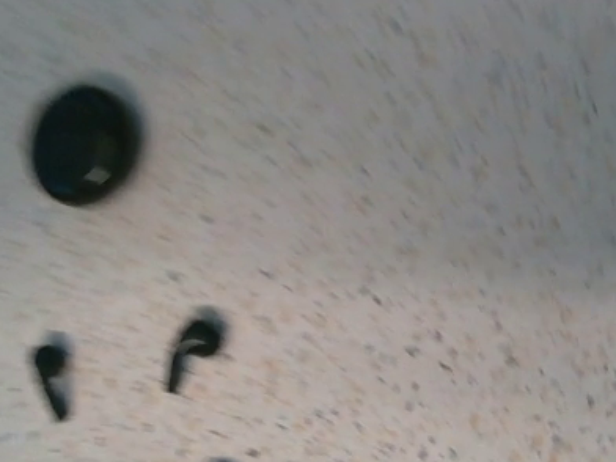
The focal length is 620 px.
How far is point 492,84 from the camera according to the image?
8.25 inches

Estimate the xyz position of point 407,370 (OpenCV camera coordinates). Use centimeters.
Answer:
(3.4, 4.7, 20.6)

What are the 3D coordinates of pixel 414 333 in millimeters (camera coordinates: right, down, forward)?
(36, 35, 207)

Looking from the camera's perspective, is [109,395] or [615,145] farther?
[109,395]

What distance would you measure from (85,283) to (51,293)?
1.9 centimetres

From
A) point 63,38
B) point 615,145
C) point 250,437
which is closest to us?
point 615,145

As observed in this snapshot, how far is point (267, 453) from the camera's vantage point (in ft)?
0.718

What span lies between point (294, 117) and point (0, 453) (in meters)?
0.193

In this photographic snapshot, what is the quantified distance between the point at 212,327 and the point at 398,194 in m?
0.085

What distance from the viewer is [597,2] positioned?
0.202 m

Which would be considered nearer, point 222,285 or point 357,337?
point 357,337

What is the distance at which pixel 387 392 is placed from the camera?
0.207 m

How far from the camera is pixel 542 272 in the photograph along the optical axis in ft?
0.642

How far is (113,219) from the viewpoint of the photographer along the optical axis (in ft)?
0.836

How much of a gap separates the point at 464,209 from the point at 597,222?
41mm

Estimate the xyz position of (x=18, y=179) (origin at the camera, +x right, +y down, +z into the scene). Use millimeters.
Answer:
(-129, -22, 275)

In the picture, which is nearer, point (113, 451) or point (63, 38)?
point (113, 451)

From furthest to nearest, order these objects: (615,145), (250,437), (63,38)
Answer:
(63,38)
(250,437)
(615,145)

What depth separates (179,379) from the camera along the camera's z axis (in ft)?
0.758

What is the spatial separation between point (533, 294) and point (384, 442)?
0.229ft

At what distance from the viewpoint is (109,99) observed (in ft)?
0.795

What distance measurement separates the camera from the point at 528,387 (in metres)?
0.192

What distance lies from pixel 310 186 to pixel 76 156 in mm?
93
